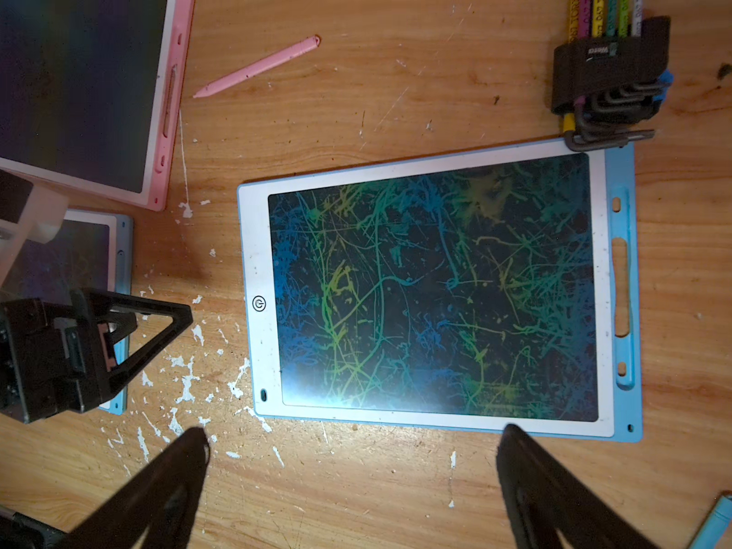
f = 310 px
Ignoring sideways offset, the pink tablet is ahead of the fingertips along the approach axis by 29.7 centimetres.
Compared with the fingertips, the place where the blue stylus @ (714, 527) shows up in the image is lower.
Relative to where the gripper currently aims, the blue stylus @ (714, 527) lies 22.3 centimetres right and 13.1 centimetres down.
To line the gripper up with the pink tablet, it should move 28.3 centimetres left and 12.0 centimetres up.
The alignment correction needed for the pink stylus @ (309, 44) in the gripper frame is 3.9 centimetres left and 12.8 centimetres up.
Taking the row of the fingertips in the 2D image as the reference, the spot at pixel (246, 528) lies below it.
